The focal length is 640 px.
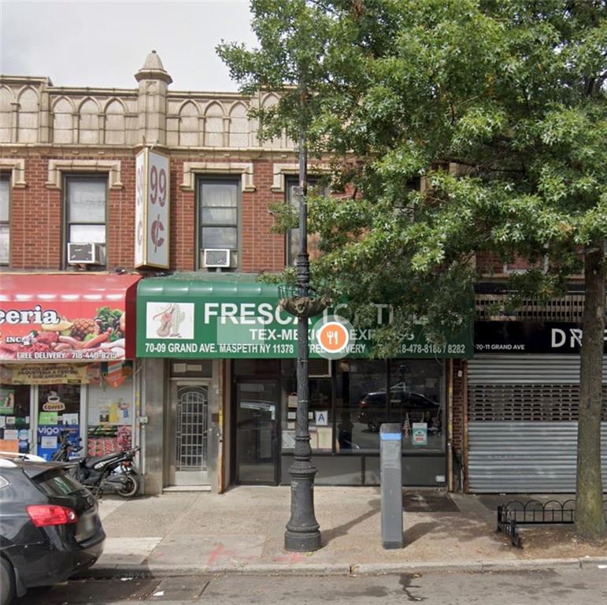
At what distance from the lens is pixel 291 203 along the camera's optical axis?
10.3 meters

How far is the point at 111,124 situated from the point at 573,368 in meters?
9.60

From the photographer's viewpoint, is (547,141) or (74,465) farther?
(74,465)

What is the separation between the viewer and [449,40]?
698 cm

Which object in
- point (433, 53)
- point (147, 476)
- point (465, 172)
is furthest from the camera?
point (147, 476)

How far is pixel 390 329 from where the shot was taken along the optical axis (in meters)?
8.83

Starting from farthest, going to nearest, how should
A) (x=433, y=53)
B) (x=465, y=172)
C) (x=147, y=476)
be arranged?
(x=147, y=476) → (x=465, y=172) → (x=433, y=53)

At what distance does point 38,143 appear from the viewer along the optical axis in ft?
38.5

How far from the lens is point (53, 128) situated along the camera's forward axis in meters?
11.9

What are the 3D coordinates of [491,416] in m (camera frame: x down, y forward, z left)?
(2.07, 11.70, -3.42)

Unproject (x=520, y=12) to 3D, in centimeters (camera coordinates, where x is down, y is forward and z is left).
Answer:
(-343, 761, -257)

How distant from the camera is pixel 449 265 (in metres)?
9.42

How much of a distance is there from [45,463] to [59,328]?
4.22 meters

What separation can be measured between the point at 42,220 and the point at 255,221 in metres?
3.87

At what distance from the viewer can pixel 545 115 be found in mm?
7289

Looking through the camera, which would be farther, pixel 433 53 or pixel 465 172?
pixel 465 172

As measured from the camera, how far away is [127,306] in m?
10.8

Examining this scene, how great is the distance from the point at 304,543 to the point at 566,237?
4923 mm

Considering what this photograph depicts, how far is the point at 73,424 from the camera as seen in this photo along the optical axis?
38.4 feet

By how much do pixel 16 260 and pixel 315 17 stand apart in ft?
23.3

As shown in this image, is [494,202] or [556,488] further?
[556,488]

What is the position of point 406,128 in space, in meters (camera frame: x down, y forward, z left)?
(-2.13, 7.89, -1.26)

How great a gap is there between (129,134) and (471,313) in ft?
22.8
